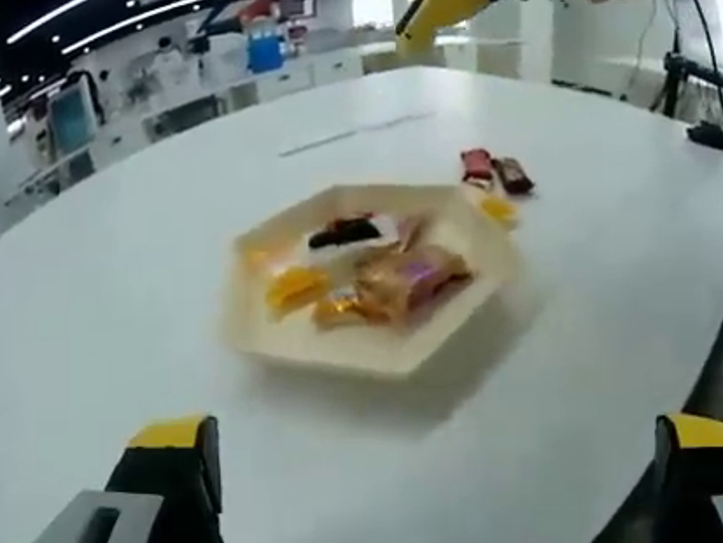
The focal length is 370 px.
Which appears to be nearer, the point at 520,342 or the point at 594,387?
the point at 594,387

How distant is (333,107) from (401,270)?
2.248 ft

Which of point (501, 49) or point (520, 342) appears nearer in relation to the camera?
point (520, 342)

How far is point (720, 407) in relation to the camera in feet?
0.412

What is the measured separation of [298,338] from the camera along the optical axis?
0.232m

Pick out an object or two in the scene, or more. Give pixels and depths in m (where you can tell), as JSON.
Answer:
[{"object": "hexagonal tray", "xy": [389, 351], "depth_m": 0.212}, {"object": "white table", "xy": [109, 289]}]

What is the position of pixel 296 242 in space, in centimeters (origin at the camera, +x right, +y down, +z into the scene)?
(-5.6, -2.4, 31.4)

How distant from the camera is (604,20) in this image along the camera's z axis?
3006 millimetres

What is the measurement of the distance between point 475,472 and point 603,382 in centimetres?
8.9

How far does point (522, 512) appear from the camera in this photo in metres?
0.127

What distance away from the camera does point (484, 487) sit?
0.467 feet

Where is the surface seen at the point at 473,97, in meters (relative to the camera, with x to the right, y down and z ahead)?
(0.234, -0.387, 0.727)

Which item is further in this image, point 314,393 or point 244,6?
point 244,6

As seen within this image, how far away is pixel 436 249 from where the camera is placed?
25.1 cm

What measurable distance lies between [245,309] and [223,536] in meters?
0.150

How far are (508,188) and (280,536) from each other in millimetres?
351

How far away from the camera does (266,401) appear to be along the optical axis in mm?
205

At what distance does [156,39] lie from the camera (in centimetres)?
467.4
